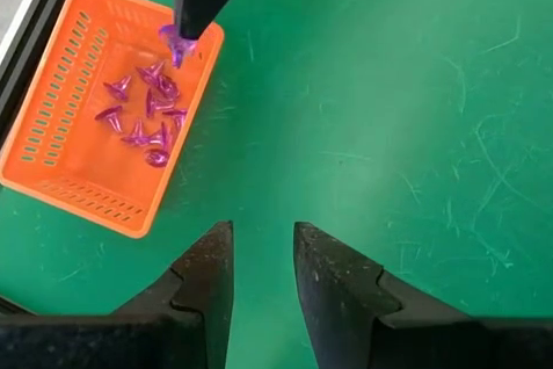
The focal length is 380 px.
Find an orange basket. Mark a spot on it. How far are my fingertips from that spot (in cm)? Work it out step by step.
Where the fingertips would meet: at (265, 238), depth ≈ 11.0 cm
Orange basket: at (68, 164), depth ≈ 30.5 cm
Ahead = object depth - fingertip depth = 30.5 - 11.0 = 19.5 cm
Right of the fingertips ≈ -14.2 cm
Down from the fingertips ≈ -2.6 cm
Straight-line distance = √(ahead² + right² + down²) = √(19.5² + (-14.2)² + (-2.6)²) = 24.3 cm
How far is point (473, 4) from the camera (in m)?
0.30
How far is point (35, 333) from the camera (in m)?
0.04
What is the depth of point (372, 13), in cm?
30.4
